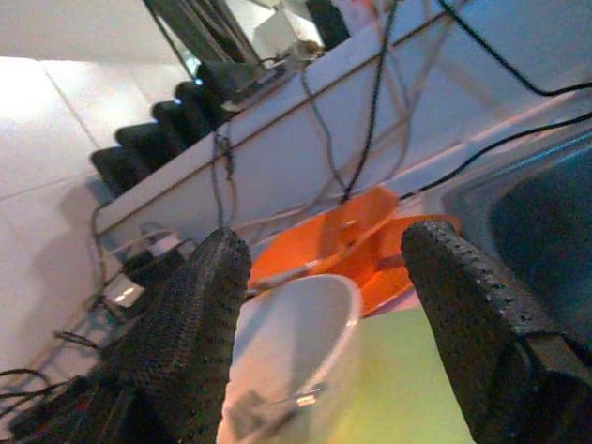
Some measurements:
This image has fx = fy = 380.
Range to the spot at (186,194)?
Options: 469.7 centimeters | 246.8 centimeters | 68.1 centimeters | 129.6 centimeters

68.1 centimeters

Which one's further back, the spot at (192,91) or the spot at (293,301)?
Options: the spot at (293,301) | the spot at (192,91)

the spot at (192,91)

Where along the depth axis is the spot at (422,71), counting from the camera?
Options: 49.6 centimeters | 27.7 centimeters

49.6 centimeters

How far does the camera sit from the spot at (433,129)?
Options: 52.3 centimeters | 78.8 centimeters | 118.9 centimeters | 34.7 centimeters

52.3 centimeters

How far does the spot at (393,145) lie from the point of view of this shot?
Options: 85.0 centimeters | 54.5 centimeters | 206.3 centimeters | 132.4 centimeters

54.5 centimeters

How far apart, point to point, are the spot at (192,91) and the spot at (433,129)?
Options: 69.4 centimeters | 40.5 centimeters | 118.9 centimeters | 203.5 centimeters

40.5 centimeters

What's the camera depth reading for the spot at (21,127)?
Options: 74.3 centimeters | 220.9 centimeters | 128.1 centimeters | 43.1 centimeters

74.3 centimeters

